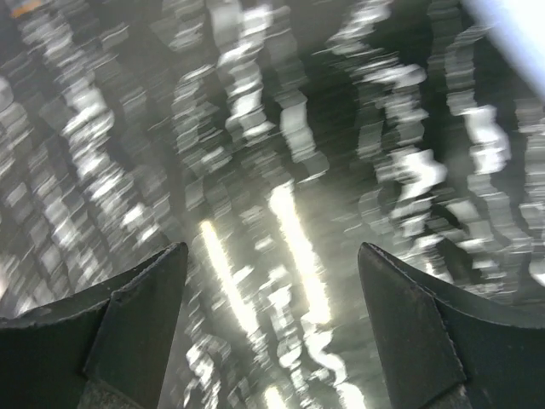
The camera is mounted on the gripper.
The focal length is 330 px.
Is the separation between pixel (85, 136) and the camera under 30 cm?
nope
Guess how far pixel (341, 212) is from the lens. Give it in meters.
Pixel (341, 212) sits 0.310 m from the camera.
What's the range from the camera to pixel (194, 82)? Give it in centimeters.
From the lens, pixel (194, 82) is about 32.7 cm away.
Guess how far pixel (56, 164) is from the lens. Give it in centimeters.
The camera is separated from pixel (56, 164) by 42.2 cm.
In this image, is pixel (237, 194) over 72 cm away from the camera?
nope
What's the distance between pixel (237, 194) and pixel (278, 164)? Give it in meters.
A string stretched from pixel (237, 194) to pixel (278, 164) would measure 0.056 m.
